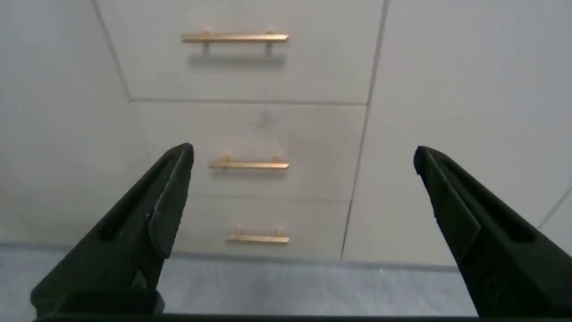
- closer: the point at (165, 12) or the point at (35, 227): The point at (165, 12)
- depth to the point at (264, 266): 836 millimetres
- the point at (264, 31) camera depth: 392 millimetres
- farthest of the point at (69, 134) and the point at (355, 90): The point at (69, 134)
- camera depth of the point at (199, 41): 399 millimetres
